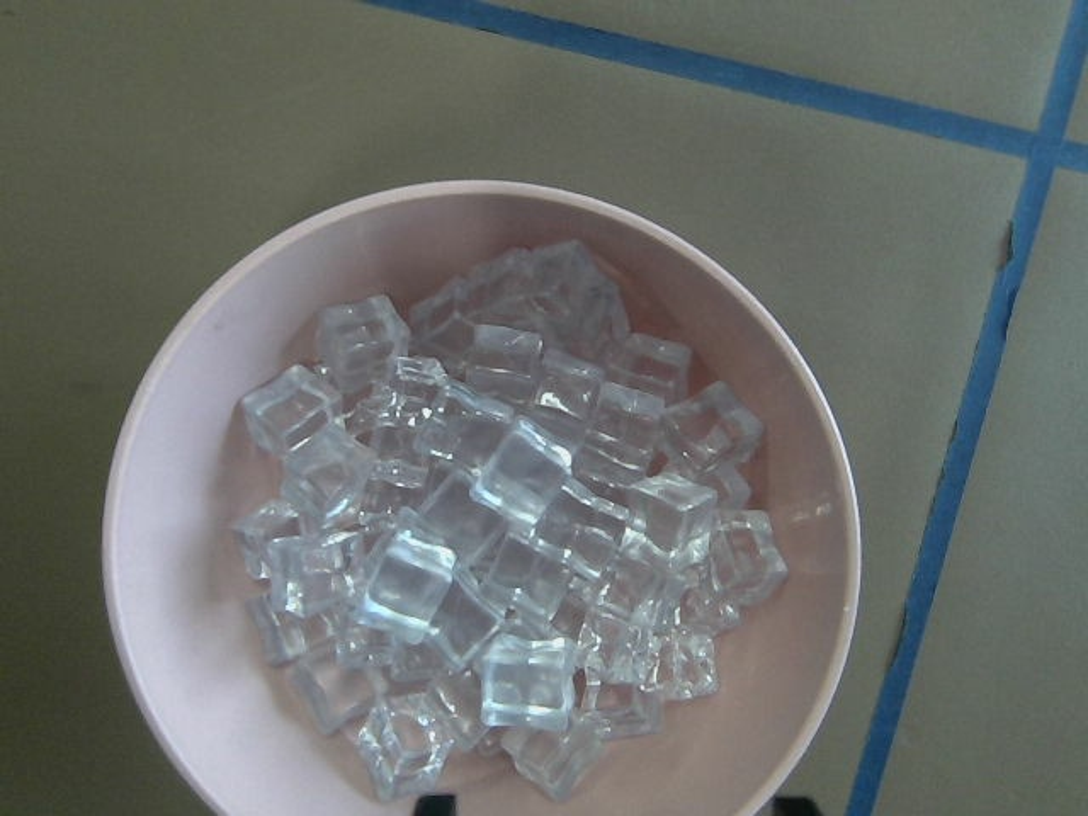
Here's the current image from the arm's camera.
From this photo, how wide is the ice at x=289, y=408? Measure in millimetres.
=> approx. 29mm
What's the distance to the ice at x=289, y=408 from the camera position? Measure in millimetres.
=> approx. 257mm
